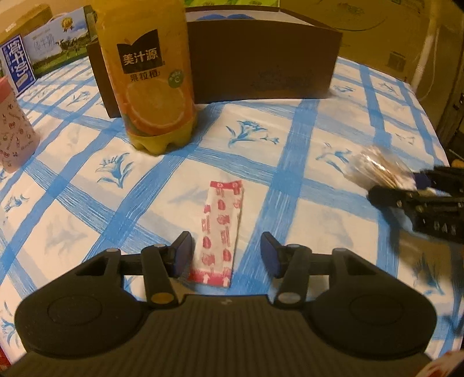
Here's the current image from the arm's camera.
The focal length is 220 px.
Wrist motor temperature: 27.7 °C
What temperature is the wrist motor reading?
The wrist motor is reading 27.7 °C.
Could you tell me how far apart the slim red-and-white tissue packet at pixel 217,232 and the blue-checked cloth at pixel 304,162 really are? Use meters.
about 0.117 meters
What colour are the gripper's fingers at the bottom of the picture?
The gripper's fingers are black.
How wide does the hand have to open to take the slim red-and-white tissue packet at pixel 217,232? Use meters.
about 0.030 meters
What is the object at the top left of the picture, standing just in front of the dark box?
It is a tall yellow-orange container with a speckled surface.
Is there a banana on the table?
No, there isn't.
